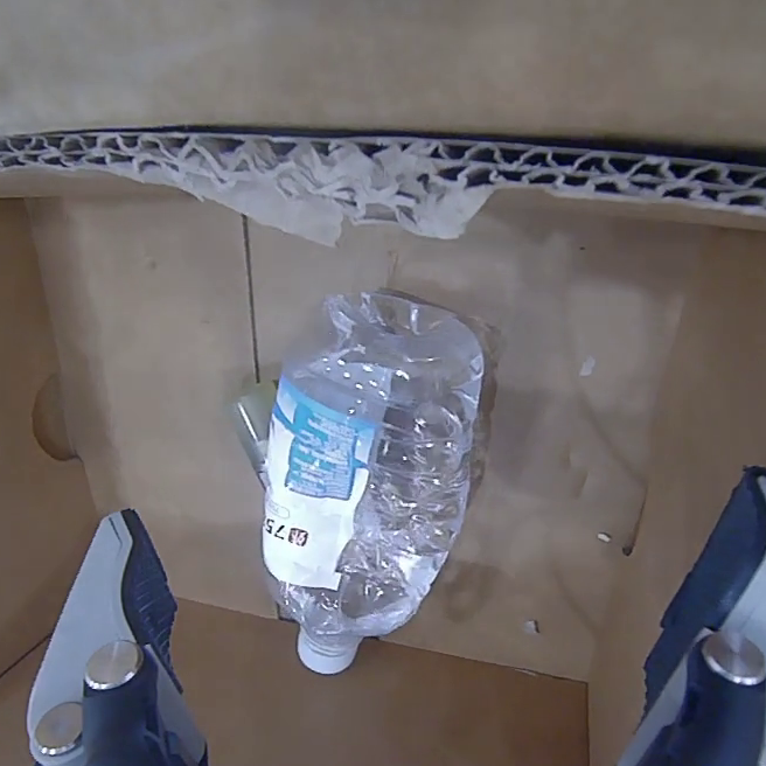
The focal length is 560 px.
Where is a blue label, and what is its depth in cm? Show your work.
Pixel: (310, 473)
Edges: (291, 490), (331, 408)
Span in the image = √((331 − 291)² + (490 − 408)²) = 91 px
Real span ≈ 3.6 cm
Depth = focal length × real span ÷ span in the image = 560 × 3.6 ÷ 91 = 22.2 cm
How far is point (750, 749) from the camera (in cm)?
6.9
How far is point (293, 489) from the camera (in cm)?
21.8
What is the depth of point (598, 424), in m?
0.222
